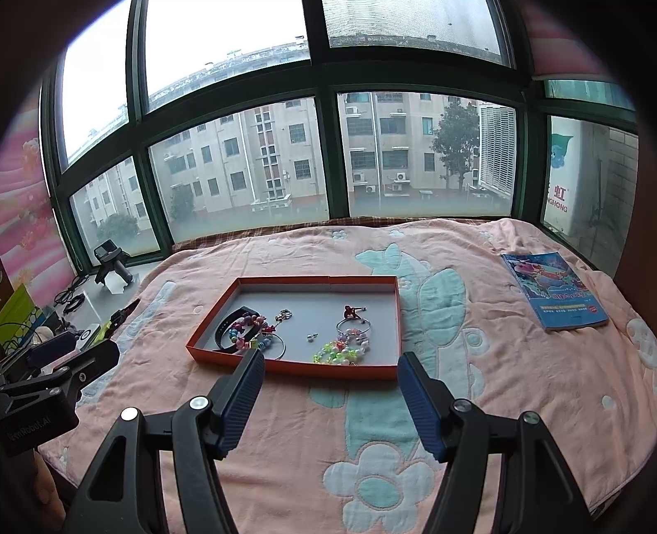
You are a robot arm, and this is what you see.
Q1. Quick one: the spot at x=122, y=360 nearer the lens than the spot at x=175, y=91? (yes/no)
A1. yes

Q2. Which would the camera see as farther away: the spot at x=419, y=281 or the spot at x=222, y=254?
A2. the spot at x=222, y=254

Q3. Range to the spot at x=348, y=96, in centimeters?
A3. 56.2 cm

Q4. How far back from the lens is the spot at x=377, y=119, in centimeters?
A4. 59.3 cm

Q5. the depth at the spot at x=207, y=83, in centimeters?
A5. 53.4 cm

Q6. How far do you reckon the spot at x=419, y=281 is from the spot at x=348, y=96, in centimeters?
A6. 50.5 cm

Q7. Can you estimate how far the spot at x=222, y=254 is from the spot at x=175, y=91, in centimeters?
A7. 56.8 cm

